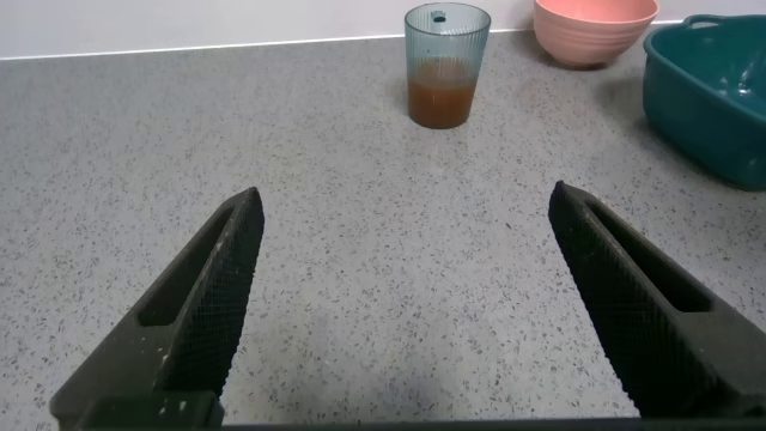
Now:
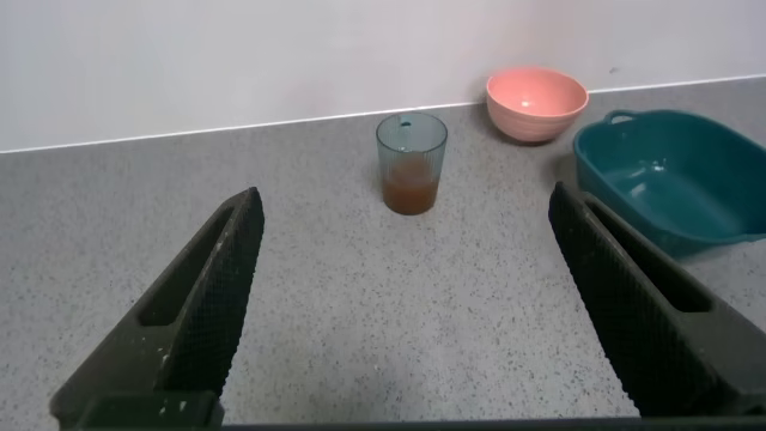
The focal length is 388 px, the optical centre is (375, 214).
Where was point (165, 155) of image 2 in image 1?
[169, 66]
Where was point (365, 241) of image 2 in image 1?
[384, 151]
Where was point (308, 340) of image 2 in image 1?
[309, 246]
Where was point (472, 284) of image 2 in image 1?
[511, 199]
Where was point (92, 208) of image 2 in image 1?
[83, 111]
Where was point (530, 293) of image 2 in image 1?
hidden
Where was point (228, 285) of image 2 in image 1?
on the gripper
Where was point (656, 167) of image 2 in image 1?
[741, 89]
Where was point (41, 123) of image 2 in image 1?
[38, 28]
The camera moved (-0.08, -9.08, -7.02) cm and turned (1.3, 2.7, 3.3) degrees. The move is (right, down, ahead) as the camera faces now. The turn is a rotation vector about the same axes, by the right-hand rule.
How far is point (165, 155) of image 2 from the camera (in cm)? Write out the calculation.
In image 1: (169, 66)
Lens distortion: small
Without the rotation = (169, 66) rotated by (-1.3, -2.7, -3.3) degrees = (139, 85)
Disparity in y = 85 - 155 = -70 px
Pixels from centre = 85 - 214 = -129 px
Depth = (focal length * move down - pixels from centre * move ahead) / disparity = (388 * (-9.08) - (-129) * (-7.02)) / (-70) = (-3523.04 - 905.58) / (-70) = -4428.62 / (-70) = 63.3 cm
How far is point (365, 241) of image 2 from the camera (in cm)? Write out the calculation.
In image 1: (384, 151)
Lens distortion: small
Without the rotation = (384, 151) rotated by (-1.3, -2.7, -3.3) degrees = (362, 160)
Disparity in y = 160 - 241 = -81 px
Pixels from centre = 160 - 214 = -54 px
Depth = (focal length * move down - pixels from centre * move ahead) / disparity = (388 * (-9.08) - (-54) * (-7.02)) / (-81) = (-3523.04 - 379.08) / (-81) = -3902.12 / (-81) = 48.2 cm
